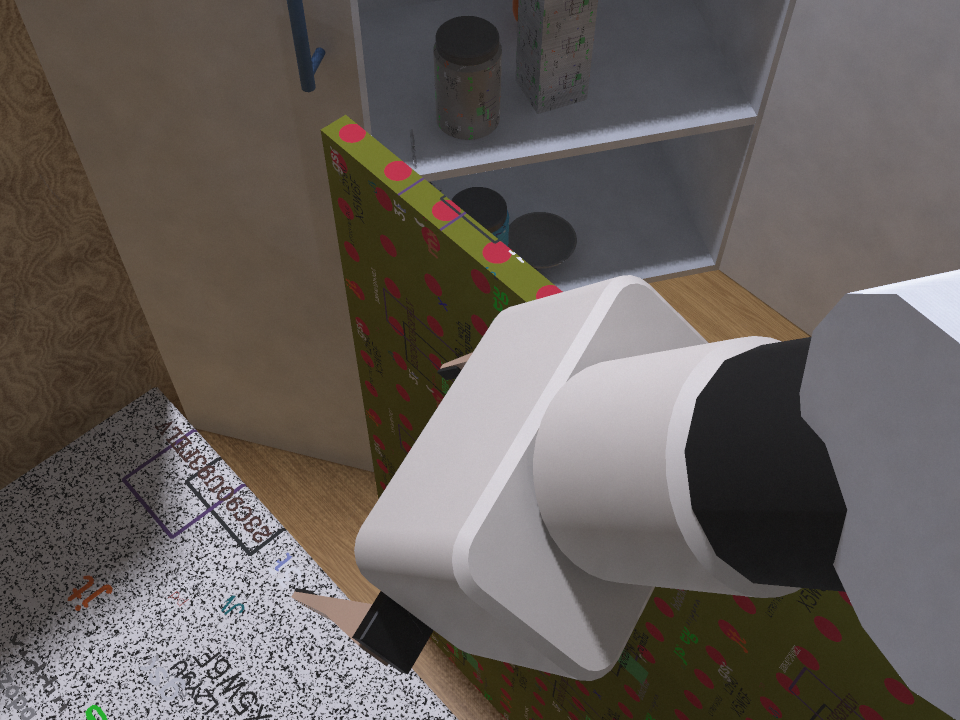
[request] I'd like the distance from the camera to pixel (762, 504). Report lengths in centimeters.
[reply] 19.9 cm
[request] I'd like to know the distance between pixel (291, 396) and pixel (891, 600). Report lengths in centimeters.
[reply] 115.5 cm
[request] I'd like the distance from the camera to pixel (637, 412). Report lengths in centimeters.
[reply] 23.0 cm
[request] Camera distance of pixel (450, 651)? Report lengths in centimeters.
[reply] 123.4 cm
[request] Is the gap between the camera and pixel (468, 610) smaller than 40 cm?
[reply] yep
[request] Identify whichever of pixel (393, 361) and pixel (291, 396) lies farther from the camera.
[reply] pixel (291, 396)
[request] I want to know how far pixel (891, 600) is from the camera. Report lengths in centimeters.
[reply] 17.4 cm
